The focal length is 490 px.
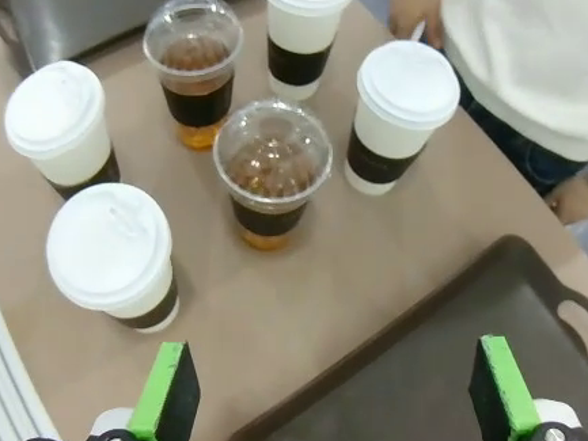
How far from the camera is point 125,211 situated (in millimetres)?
319

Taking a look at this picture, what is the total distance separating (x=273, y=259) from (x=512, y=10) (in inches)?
15.86

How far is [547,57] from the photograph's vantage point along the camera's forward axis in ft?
1.652

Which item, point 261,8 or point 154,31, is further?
point 261,8

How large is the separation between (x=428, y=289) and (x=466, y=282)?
0.135 feet

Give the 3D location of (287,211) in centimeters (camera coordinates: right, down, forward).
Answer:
(-0.5, -0.7, 38.3)

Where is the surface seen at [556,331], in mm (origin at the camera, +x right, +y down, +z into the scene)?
(287, 125, 480)

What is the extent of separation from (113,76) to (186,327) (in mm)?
326

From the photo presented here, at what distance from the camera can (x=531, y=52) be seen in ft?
1.693

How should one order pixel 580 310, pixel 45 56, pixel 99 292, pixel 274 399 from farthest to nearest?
pixel 45 56
pixel 580 310
pixel 274 399
pixel 99 292

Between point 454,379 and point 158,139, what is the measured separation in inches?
16.06

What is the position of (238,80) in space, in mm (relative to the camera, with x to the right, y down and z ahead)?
(-70, -170, 582)

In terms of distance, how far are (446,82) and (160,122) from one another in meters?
0.322

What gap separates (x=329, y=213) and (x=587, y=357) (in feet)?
1.098

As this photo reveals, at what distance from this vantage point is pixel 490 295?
0.491 metres

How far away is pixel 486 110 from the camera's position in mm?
637

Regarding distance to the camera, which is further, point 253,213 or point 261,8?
point 261,8

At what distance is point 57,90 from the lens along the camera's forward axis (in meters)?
0.356

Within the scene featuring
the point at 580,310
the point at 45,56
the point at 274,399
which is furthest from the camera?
the point at 45,56

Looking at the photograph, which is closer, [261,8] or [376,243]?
[376,243]

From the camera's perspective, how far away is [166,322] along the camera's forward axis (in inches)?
17.64

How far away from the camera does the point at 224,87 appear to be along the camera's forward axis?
448 millimetres

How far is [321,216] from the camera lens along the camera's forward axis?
516mm
